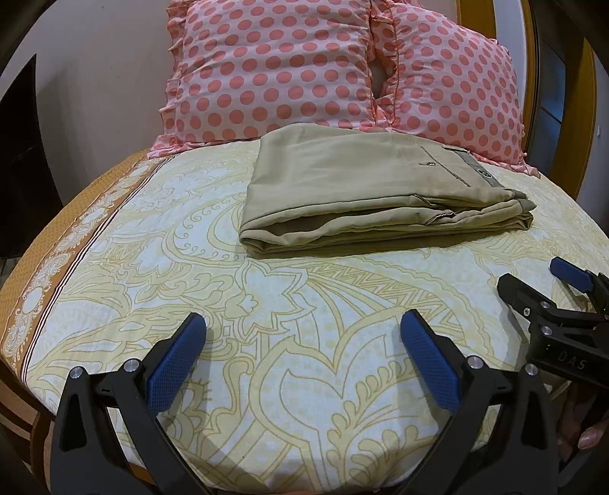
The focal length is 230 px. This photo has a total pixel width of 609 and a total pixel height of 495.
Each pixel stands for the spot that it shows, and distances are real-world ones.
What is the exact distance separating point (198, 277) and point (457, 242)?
196 mm

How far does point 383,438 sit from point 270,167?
23.2 centimetres

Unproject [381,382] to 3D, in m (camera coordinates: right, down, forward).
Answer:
(0.036, 0.062, 0.091)

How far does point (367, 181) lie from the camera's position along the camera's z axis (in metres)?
0.20

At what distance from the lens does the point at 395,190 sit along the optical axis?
15.4 centimetres

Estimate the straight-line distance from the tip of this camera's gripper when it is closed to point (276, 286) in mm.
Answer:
21

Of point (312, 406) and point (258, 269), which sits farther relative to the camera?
point (258, 269)

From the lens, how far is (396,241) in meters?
0.16

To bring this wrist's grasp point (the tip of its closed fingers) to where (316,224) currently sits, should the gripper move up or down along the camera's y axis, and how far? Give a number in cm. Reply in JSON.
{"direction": "up", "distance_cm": 5.0}

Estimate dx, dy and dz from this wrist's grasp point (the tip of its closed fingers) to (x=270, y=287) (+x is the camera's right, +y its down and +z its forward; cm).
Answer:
(-1.9, -1.2, 0.4)

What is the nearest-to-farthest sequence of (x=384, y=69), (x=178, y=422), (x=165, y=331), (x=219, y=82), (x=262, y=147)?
(x=178, y=422) → (x=165, y=331) → (x=262, y=147) → (x=219, y=82) → (x=384, y=69)

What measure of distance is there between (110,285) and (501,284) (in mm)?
282

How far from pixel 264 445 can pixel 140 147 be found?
2.368 feet

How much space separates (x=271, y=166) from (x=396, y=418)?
22.8cm

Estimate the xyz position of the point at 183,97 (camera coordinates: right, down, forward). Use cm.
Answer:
(-23.9, -30.0, 34.9)

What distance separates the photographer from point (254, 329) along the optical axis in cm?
11.3

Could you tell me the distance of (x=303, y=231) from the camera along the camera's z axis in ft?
0.49

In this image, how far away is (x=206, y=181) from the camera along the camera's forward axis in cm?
25.6

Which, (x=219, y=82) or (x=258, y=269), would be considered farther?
(x=219, y=82)

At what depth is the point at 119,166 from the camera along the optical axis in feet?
1.28

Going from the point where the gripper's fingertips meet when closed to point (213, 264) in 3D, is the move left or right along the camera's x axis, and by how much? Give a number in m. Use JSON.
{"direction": "left", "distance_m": 0.060}

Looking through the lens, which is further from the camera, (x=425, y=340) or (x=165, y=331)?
(x=165, y=331)

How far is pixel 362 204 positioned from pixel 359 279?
4.8 centimetres

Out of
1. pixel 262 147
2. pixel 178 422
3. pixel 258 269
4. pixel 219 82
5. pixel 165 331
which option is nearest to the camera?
pixel 178 422

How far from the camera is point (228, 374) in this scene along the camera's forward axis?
0.308ft

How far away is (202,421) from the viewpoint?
0.241ft

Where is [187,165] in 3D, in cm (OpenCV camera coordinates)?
(-17.3, -12.3, 30.4)
